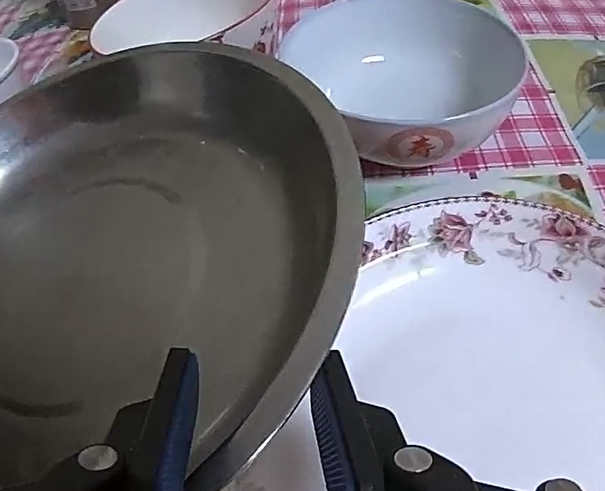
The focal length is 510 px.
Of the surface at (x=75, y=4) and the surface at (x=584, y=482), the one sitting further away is the surface at (x=75, y=4).
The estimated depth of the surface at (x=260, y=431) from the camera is 10.5 cm.
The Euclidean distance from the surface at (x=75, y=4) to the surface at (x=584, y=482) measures 49.1 cm.
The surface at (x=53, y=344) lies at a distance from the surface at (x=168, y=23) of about 22.4 cm.
